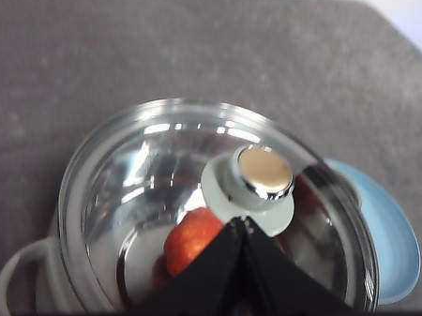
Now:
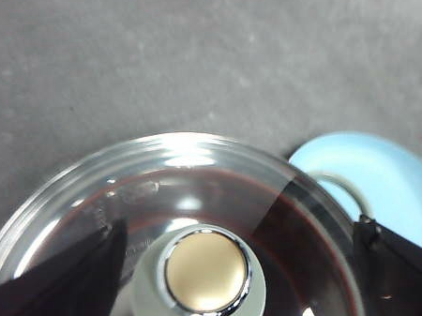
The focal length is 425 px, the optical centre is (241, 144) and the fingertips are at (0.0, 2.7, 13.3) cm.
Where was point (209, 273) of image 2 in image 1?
[265, 171]
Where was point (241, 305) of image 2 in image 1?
[282, 201]
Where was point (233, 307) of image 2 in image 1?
[282, 194]
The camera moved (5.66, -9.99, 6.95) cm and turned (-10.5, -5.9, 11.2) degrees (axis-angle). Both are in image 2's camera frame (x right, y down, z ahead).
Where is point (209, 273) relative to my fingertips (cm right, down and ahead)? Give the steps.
Match in image 1: (265, 171)
Lens distortion: small
Corrected for the turn = (265, 171) rotated by (10.5, 5.9, -11.2) degrees = (307, 83)
Disparity in y = 83 − 273 = -190 px
Pixels from centre = 83 − 144 = -61 px
Depth = (focal length × move down − pixels from centre × move ahead) / disparity = (425 × (-9.99) − (-61) × 6.95) / (-190) = (-4245.75 − (-423.95)) / (-190) = -3821.8 / (-190) = 20.1 cm
Right of the camera = (x − centre x) × depth / focal length = (209 − 241) × 20.1 / 425 = -1.5 cm
Down from the camera = (y − centre y) × depth / focal length = (273 − 144) × 20.1 / 425 = 6.1 cm
From the fingertips = (right, down, depth) − fingertips = (-1.5, 6.1, 20.1) − (0.0, 2.7, 13.3) = (-1.5, 3.4, 6.8) cm
Between the fingers? no
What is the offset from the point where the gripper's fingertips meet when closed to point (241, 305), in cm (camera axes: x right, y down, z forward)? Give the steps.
Match in image 1: (282, 201)
Lens distortion: small
Corrected for the turn = (282, 201) rotated by (10.5, 5.9, -11.2) degrees = (329, 110)
Disparity in y = 110 − 305 = -195 px
Pixels from centre = 110 − 144 = -34 px
Depth = (focal length × move down − pixels from centre × move ahead) / disparity = (425 × (-9.99) − (-34) × 6.95) / (-195) = (-4245.75 − (-236.3)) / (-195) = -4009.45 / (-195) = 20.6 cm
Right of the camera = (x − centre x) × depth / focal length = (241 − 241) × 20.6 / 425 = 0.0 cm
Down from the camera = (y − centre y) × depth / focal length = (305 − 144) × 20.6 / 425 = 7.8 cm
From the fingertips = (right, down, depth) − fingertips = (0.0, 7.8, 20.6) − (0.0, 2.7, 13.3) = (0.0, 5.1, 7.3) cm
Between the fingers? no
